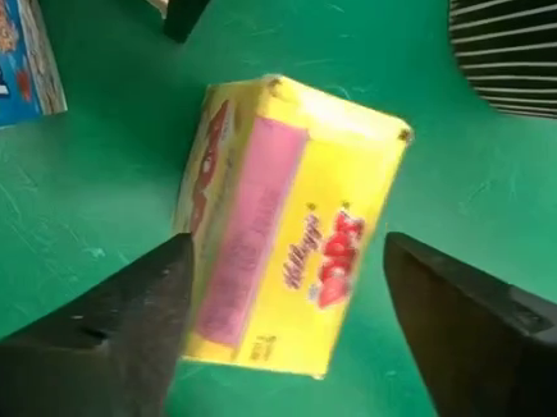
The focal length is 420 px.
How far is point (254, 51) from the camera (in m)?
0.208
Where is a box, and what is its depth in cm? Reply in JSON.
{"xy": [292, 166], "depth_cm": 9.4}
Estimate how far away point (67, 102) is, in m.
0.194
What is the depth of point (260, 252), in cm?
9.6
